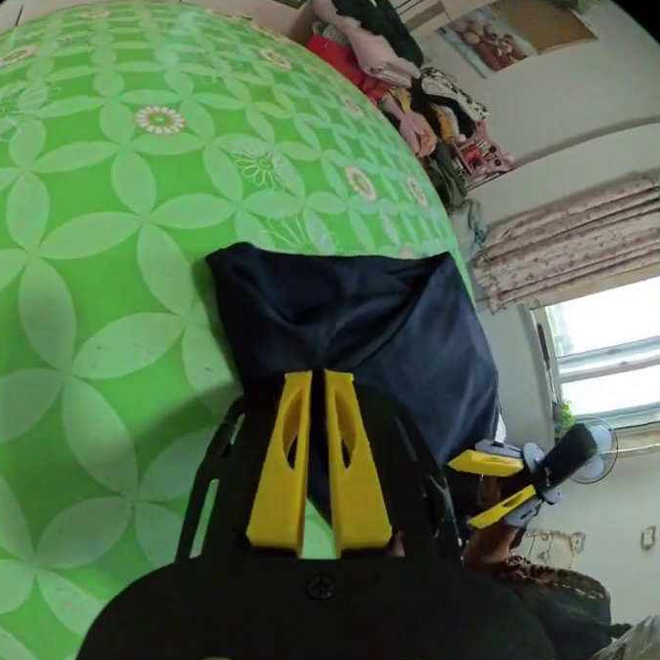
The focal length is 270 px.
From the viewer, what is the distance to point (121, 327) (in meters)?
0.168

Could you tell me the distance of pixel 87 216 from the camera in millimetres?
164

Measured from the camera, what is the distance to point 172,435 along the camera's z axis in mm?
171

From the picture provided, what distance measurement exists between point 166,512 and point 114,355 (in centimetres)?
12.4

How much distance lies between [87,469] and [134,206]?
8.65 inches

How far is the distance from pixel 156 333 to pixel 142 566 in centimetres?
18.2

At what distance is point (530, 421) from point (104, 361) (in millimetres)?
3827

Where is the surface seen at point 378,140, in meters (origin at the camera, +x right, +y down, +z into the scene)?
(0.134, -0.504, 0.635)

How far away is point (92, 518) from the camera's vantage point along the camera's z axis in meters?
0.110

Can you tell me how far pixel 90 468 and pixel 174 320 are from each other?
0.130 metres

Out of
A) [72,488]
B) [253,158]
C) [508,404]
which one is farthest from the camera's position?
[508,404]

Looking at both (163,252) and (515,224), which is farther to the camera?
(515,224)

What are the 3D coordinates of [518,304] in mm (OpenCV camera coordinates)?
(1847, -312, 2353)

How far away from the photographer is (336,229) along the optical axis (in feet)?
1.242

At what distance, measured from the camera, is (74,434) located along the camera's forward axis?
12.3 centimetres

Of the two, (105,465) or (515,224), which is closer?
(105,465)

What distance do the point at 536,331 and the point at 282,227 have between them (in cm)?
299.3

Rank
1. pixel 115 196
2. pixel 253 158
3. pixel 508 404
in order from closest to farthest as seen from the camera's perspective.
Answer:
pixel 115 196 < pixel 253 158 < pixel 508 404

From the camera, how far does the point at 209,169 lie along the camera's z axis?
0.261 m

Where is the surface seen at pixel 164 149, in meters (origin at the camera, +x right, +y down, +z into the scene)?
(-0.168, -0.203, 0.228)

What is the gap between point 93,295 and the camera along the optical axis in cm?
15.8

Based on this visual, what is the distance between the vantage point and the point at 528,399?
8.719 ft

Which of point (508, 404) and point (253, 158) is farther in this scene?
point (508, 404)
